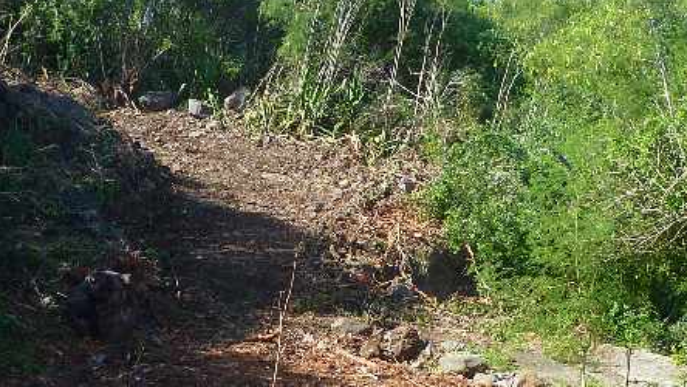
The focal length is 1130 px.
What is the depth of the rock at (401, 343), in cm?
869.5
